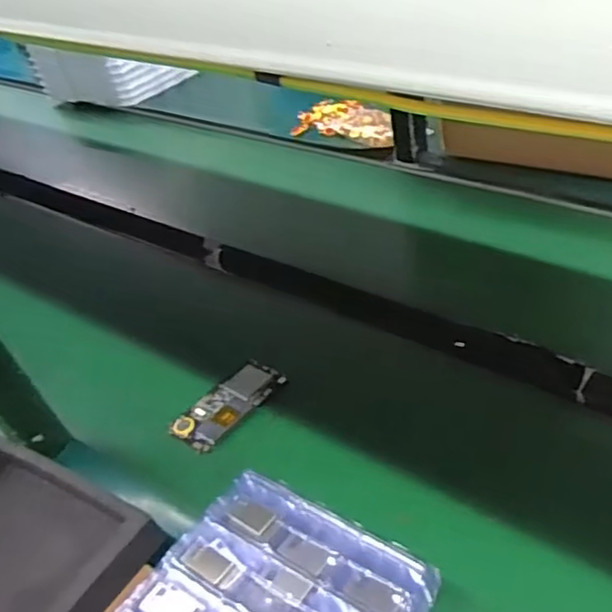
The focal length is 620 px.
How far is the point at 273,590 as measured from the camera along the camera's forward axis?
0.475 metres

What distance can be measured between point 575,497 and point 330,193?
980mm

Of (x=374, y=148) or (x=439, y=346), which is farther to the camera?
(x=374, y=148)

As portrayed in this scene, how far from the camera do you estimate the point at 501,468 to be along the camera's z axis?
60.0cm

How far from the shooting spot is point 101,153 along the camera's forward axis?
159.4 cm

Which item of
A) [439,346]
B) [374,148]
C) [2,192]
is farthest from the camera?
[2,192]

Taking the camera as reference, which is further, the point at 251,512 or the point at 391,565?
the point at 251,512

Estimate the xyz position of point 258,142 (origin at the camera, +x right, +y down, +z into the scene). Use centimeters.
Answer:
(-8.8, -35.1, 146.1)

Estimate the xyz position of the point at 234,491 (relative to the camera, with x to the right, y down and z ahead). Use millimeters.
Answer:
(-60, 166, 553)

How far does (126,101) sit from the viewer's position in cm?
147.4

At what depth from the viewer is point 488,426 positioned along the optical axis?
0.610 meters

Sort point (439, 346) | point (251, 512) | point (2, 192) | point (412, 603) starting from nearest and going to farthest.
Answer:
1. point (412, 603)
2. point (251, 512)
3. point (439, 346)
4. point (2, 192)

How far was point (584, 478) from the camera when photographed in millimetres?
588

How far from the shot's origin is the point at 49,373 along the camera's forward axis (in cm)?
87.7

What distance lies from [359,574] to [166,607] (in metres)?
0.155

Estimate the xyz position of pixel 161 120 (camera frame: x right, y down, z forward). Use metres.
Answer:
(-0.300, -0.399, 1.517)

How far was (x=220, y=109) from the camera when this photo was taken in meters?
1.644

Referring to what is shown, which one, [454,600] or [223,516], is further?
[223,516]

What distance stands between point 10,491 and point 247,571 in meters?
0.265

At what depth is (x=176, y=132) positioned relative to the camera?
1.507 metres

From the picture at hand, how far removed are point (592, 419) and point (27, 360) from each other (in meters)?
0.693

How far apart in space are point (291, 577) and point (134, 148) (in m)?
1.204

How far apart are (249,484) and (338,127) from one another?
2.584 ft
